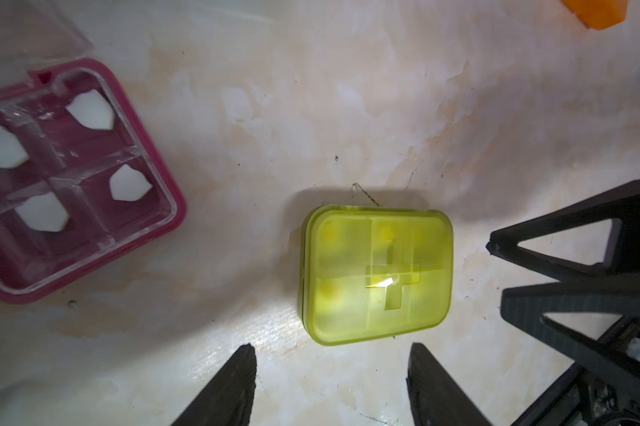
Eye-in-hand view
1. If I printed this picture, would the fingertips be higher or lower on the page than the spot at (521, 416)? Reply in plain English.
In the picture, the fingertips appear higher than the spot at (521, 416).
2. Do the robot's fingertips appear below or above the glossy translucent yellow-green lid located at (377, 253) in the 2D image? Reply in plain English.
The robot's fingertips appear below the glossy translucent yellow-green lid located at (377, 253) in the 2D image.
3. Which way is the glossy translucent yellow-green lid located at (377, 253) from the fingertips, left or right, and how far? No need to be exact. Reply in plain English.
The sideways correction needed to align the end effector with the glossy translucent yellow-green lid located at (377, 253) is 0.03 metres to the right.
